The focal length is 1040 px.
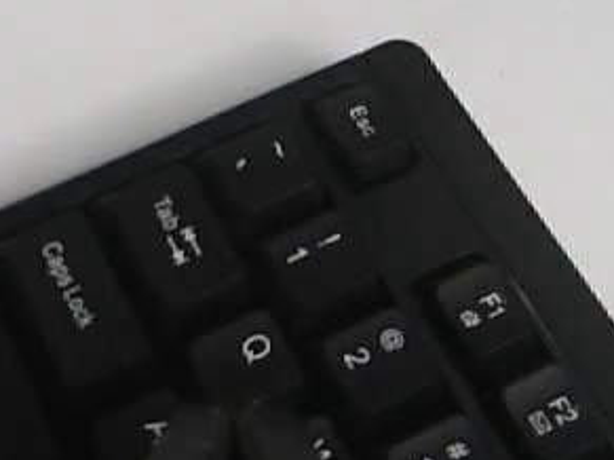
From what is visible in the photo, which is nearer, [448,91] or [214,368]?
[214,368]

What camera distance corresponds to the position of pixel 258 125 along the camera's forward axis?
0.180 meters

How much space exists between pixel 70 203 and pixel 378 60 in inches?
2.45

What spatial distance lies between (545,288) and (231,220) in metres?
0.053

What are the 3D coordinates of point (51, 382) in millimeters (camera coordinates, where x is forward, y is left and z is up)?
(157, 39, -23)

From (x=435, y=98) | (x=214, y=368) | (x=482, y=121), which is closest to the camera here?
(x=214, y=368)

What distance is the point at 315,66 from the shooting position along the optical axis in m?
0.212

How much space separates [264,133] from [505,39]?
0.225 ft

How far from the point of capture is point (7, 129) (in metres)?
0.195

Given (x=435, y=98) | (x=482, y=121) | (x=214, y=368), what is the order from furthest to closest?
(x=482, y=121), (x=435, y=98), (x=214, y=368)

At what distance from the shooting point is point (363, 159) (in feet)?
0.586

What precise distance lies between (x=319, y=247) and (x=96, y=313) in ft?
0.124

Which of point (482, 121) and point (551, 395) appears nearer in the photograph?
point (551, 395)

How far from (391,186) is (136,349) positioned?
0.052m

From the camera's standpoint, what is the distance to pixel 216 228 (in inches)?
6.70

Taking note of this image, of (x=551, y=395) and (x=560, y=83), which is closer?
(x=551, y=395)

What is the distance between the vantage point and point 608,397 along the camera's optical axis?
0.167m

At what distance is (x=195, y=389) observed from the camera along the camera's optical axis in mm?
159

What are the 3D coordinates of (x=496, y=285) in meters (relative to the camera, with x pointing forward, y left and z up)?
(0.171, -0.030, -0.009)

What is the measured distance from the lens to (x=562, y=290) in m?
0.175

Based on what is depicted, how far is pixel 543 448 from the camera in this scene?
6.31 inches

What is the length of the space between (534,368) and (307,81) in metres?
0.064

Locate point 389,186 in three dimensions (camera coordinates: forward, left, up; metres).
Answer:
(0.179, -0.014, 0.007)
